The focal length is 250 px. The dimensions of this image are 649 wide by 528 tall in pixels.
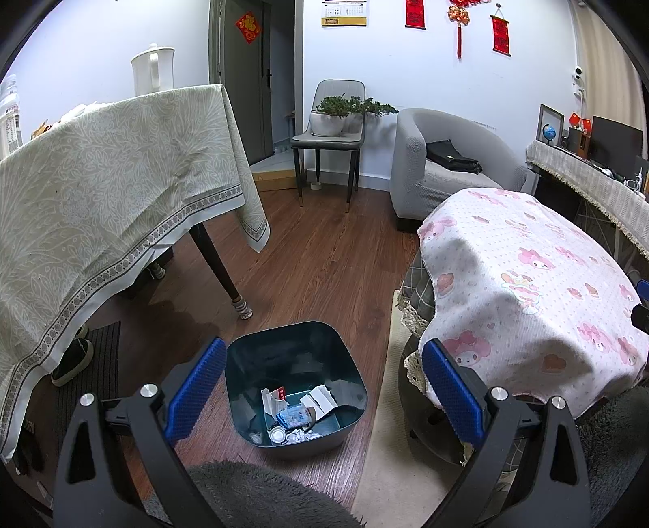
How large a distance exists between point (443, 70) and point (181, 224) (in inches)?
69.77

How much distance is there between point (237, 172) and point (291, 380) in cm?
52.4

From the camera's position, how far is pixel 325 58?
4.218 ft

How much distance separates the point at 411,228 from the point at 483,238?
1113 mm

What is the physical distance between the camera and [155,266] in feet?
3.11

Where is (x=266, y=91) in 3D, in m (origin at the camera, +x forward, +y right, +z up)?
(2.241, -0.627, 1.991)

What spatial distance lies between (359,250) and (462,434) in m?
1.11

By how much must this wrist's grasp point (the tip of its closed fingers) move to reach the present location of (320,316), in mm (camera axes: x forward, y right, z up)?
(721, -6, -128)

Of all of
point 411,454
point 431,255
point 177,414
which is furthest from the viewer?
point 411,454

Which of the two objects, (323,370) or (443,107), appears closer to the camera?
(323,370)

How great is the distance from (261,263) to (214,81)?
1829 mm

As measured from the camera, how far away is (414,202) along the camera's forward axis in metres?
1.14

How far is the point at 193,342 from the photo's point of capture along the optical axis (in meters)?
0.74

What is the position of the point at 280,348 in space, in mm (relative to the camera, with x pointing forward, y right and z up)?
(500, -88, -167)

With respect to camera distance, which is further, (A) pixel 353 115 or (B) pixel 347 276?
(A) pixel 353 115

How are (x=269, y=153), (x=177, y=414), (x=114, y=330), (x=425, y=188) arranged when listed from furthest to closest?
(x=269, y=153), (x=425, y=188), (x=114, y=330), (x=177, y=414)

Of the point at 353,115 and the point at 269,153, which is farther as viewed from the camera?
the point at 269,153

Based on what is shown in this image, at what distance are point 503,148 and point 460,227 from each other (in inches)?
49.25

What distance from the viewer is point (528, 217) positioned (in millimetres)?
351

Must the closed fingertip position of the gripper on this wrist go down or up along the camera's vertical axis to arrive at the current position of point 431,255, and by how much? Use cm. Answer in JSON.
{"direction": "up", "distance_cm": 5.3}

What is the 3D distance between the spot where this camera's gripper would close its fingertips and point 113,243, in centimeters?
34.6

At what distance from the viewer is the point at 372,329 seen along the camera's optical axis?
0.80 metres

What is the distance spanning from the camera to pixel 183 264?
1.07 meters

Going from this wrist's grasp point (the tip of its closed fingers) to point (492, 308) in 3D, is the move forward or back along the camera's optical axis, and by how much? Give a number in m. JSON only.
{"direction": "forward", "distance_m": 0.080}

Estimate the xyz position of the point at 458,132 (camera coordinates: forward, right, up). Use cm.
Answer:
(124.7, 87.7, 87.4)

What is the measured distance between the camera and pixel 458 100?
1.20m

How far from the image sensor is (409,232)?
4.273 feet
